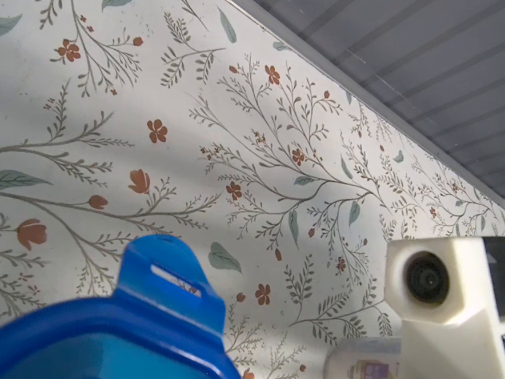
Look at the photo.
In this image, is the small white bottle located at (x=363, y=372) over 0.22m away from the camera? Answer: yep
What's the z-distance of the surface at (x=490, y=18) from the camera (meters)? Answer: 0.419m
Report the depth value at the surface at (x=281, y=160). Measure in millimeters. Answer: 354mm
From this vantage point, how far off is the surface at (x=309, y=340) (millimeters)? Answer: 320mm
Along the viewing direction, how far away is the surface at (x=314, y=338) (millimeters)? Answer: 325mm
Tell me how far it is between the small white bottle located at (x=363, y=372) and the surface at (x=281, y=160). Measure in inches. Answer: 7.1in
